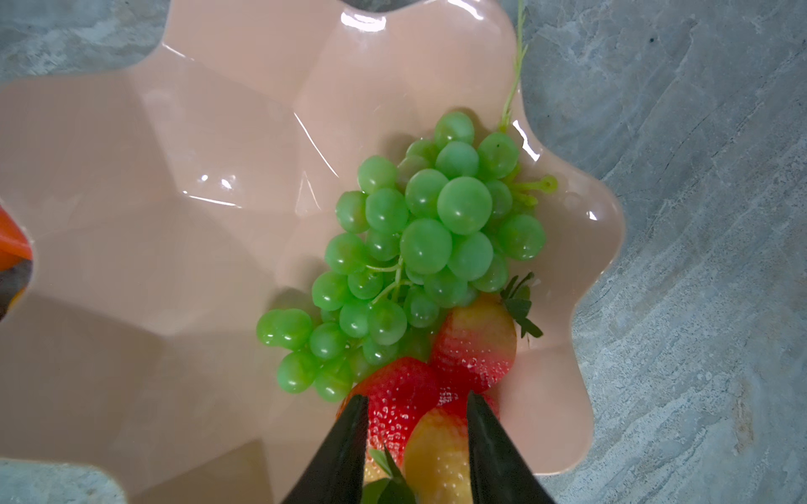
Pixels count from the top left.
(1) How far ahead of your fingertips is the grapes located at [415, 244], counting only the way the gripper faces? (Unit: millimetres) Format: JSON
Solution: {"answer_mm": 26}
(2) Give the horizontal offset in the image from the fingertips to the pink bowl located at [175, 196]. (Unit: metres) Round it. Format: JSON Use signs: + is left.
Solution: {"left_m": 0.11}
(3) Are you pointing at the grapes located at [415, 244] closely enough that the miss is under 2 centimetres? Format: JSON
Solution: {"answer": false}
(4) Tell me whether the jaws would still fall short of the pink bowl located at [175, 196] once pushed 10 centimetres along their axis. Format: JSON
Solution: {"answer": false}
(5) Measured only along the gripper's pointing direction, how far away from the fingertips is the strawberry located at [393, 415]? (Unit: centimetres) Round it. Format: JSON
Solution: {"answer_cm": 2}
